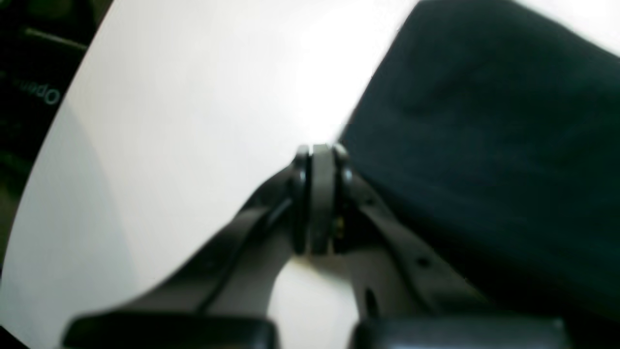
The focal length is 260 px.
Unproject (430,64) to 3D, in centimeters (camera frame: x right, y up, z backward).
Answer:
(10.0, 9.8, -22.7)

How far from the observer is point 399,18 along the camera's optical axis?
0.803ft

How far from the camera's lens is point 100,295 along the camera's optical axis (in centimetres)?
20.6

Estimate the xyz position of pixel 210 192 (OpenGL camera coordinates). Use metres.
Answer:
(-0.087, -0.013, -0.218)

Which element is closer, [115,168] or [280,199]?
[280,199]

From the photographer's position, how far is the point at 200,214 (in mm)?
216

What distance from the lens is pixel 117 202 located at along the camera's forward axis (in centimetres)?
21.6

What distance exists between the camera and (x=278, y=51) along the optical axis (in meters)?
0.24

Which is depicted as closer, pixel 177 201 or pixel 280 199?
pixel 280 199

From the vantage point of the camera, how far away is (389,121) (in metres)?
0.22

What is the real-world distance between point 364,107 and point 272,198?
163mm

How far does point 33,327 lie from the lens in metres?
0.20

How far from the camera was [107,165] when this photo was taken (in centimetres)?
22.0

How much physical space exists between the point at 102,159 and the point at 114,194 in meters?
0.03

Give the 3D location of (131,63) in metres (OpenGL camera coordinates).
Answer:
(-0.165, 0.102, -0.234)

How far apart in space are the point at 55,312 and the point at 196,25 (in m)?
0.27

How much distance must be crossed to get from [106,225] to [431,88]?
0.29 meters

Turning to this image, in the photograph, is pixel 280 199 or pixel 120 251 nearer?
pixel 280 199

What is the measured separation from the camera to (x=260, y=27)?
0.24m

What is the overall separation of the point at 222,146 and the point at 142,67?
0.10 meters

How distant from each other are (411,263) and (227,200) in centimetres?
18.2
